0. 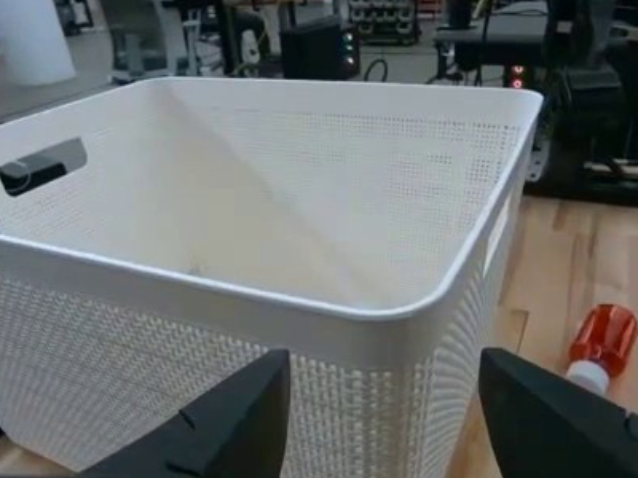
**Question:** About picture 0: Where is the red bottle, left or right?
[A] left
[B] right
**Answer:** B

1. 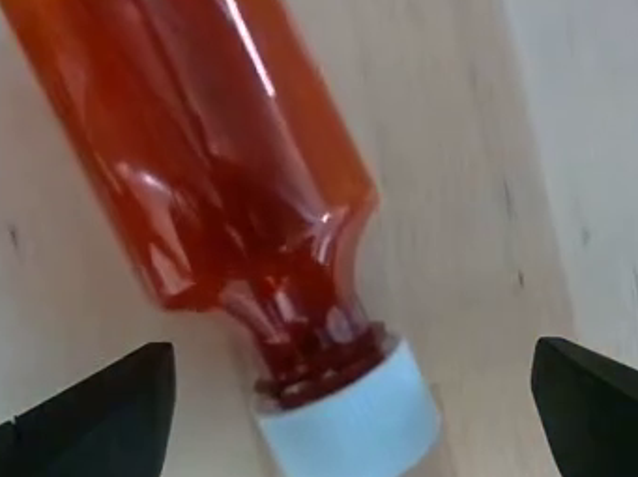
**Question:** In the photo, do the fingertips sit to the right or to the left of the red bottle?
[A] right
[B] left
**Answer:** A

